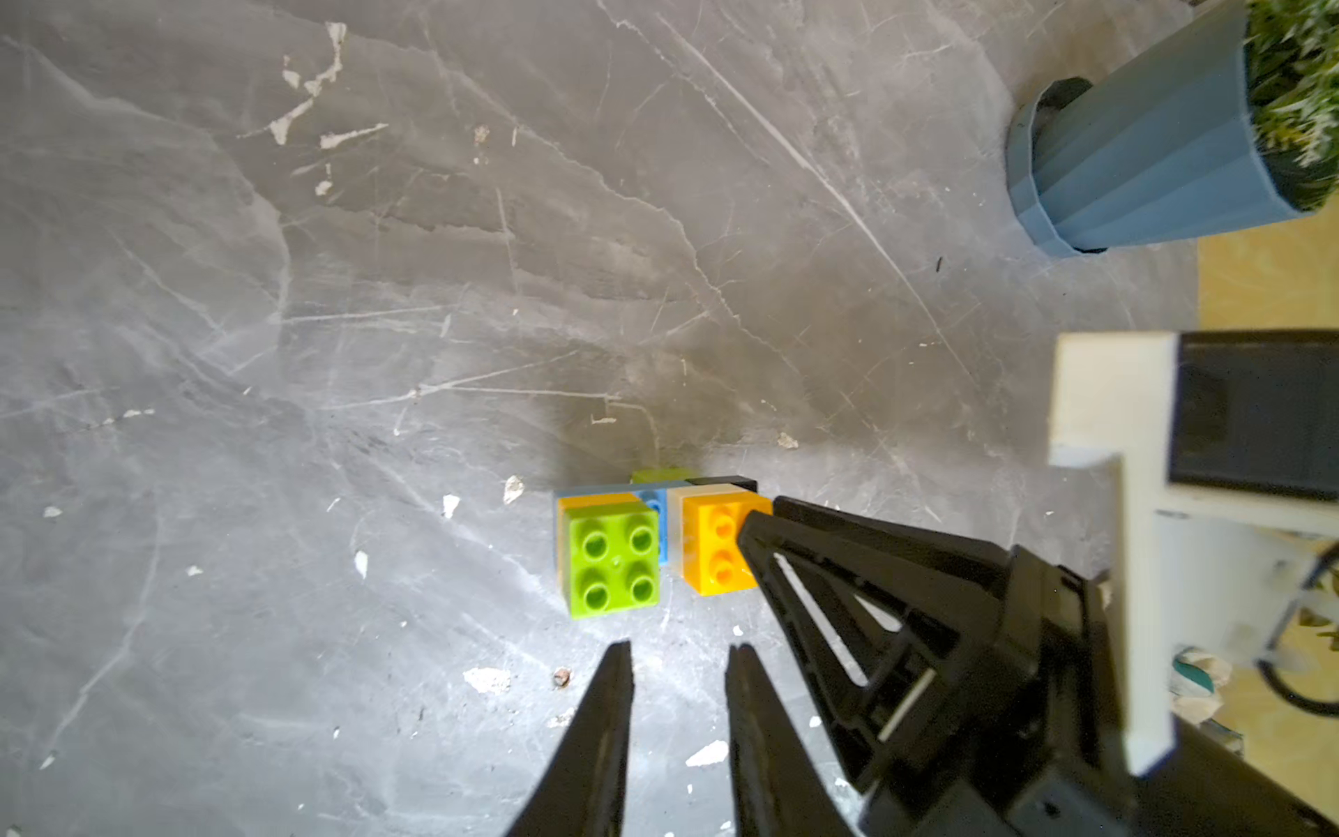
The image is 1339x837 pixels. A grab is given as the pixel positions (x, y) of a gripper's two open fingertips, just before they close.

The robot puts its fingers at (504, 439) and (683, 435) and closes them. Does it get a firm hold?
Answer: No

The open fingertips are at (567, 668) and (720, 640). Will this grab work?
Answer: No

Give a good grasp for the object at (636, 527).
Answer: [[526, 545], [665, 532]]

